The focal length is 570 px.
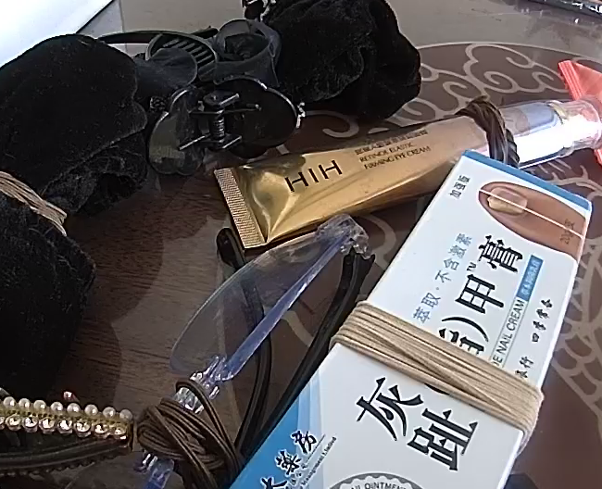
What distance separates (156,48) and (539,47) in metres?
0.196

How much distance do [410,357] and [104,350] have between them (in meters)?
0.070

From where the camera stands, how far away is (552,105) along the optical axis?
182mm

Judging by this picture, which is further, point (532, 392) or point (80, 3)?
point (80, 3)

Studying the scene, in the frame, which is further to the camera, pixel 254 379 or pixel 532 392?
pixel 254 379

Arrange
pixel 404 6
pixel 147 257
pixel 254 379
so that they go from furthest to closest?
pixel 404 6
pixel 147 257
pixel 254 379

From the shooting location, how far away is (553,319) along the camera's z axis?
0.370ft

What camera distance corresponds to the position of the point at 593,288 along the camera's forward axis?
15.2 cm

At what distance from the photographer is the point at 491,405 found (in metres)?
0.097

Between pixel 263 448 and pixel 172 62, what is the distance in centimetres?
11.3

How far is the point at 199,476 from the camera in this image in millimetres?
96

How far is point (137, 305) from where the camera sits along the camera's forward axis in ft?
0.443

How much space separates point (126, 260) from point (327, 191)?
56mm

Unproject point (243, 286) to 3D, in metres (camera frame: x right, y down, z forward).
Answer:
(-0.013, 0.010, 0.129)

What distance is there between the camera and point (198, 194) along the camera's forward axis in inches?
6.42

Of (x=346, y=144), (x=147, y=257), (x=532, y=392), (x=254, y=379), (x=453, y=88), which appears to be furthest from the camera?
(x=453, y=88)

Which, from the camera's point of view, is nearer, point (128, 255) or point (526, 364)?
point (526, 364)

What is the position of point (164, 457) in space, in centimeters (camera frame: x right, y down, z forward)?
(-2.5, 3.9, 9.7)

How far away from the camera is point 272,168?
159 mm

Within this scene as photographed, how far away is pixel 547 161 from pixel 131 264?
14.3 cm

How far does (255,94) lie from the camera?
15.6cm

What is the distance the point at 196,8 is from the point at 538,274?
0.207 m

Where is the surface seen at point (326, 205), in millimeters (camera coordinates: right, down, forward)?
(7, -10, 152)
